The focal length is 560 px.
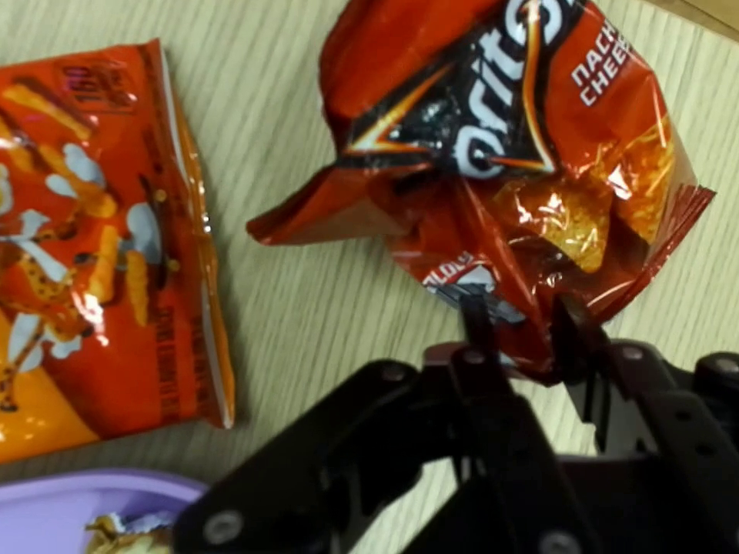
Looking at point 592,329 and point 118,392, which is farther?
point 118,392

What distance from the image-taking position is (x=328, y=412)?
0.11 meters

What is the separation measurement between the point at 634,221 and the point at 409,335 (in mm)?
83

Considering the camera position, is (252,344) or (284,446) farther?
(252,344)

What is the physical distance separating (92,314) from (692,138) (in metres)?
0.21

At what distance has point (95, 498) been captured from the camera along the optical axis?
0.18 meters

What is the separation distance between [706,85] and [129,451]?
242mm

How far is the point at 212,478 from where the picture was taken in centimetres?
19.1

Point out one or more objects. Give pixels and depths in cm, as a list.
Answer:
- cheetah-printed bag [76,254]: 15.3 cm
- dish [13,512]: 18.1 cm

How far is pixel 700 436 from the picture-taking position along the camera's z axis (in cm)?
8.5

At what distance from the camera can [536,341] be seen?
0.497 feet

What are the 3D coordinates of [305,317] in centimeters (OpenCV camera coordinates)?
(-2.1, 1.4, 19.2)

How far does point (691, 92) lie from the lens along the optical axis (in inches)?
8.01

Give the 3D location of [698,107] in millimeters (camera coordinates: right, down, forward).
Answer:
(126, -65, 204)

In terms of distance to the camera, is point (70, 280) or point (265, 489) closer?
point (265, 489)

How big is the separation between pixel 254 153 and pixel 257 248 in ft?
0.10

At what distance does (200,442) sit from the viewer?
190mm

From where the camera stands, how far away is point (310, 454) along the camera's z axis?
97 mm
